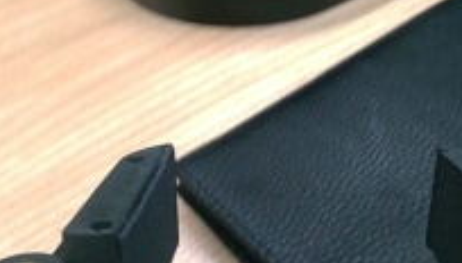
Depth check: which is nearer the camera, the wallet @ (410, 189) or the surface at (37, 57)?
The wallet @ (410, 189), it seems.

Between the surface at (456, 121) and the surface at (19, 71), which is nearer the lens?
The surface at (456, 121).

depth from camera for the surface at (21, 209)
Maybe 171 millimeters.

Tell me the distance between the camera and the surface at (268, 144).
Somewhere near 168 millimeters.

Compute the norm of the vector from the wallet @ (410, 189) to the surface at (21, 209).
~130 millimeters

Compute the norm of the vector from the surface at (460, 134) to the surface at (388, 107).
27 millimeters or so.

